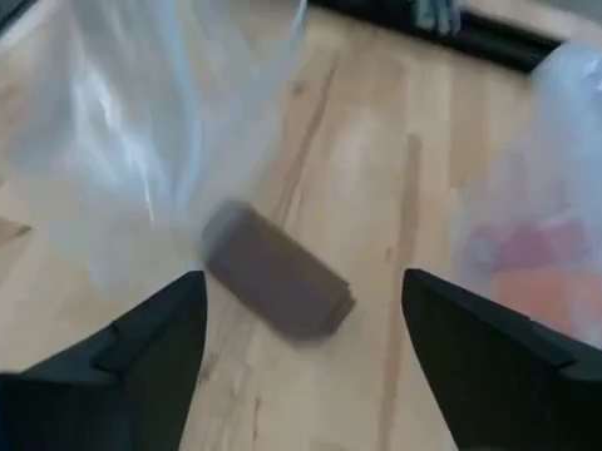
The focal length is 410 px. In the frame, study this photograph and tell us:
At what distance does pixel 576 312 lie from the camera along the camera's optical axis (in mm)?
246

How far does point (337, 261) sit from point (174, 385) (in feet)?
0.82

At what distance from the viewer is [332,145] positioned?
0.38 meters

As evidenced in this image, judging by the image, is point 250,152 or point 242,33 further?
point 242,33

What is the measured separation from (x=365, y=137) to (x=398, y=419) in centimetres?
24.8

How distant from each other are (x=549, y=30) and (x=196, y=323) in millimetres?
664

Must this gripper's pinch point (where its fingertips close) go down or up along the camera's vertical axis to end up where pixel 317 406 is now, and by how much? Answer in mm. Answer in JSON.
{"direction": "down", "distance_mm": 98}

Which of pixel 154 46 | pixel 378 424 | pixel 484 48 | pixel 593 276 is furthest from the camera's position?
pixel 484 48

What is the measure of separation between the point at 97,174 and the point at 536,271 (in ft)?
1.08

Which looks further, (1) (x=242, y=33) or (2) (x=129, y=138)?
(1) (x=242, y=33)

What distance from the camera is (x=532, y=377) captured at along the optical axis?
0.211ft

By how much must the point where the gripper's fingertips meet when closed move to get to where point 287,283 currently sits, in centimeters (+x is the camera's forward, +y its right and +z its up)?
(18.4, -1.1, -2.4)

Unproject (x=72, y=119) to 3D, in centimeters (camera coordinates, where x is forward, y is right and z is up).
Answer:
(33.1, -19.7, 9.1)

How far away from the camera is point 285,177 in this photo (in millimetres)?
351

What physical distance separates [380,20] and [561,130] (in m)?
0.33

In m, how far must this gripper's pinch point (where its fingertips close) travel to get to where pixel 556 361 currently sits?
0.06

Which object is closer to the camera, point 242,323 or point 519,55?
point 242,323

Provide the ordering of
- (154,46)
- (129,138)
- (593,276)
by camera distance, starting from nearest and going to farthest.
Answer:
(593,276) → (129,138) → (154,46)

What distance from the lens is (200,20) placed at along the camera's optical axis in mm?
435

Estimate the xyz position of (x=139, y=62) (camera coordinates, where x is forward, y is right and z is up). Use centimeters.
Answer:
(38.3, -15.8, 16.1)

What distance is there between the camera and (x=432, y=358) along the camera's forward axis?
9.3 centimetres

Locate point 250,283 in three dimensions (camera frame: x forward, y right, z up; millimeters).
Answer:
(289, -37, -42)

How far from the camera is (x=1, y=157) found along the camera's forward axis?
0.30m

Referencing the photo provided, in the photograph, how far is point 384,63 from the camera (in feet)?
1.52

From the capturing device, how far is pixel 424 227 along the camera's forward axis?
356mm

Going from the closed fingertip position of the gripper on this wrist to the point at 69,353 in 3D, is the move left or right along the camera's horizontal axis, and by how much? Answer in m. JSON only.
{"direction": "left", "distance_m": 0.037}
